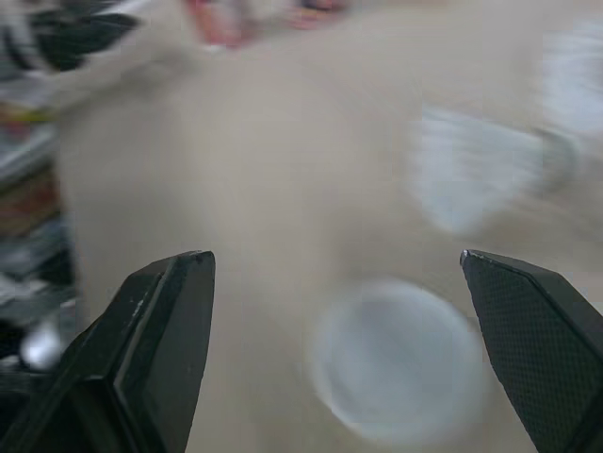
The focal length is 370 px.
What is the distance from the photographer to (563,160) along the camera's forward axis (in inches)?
8.57

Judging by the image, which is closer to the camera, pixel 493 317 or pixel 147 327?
pixel 147 327

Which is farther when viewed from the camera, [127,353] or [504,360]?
[504,360]

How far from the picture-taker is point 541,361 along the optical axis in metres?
0.069

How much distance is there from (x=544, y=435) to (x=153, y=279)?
0.080 m

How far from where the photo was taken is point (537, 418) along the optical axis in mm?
70

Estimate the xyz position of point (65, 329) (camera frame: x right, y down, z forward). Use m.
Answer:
(-0.248, 0.106, 0.382)

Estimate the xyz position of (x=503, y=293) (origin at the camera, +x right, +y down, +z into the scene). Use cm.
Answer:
(4.5, 1.5, 8.2)

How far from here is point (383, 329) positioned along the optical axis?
17.8 cm

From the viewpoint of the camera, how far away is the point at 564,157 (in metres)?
0.219

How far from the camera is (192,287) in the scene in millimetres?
79

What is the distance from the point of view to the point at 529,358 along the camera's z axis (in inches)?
2.84

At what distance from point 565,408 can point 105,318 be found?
8.0 cm

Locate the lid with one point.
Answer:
(396, 363)

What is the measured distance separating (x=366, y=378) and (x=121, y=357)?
13.2 centimetres

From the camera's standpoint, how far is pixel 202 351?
8.2cm

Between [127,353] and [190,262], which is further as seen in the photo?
[190,262]

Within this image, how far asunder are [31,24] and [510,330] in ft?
1.597
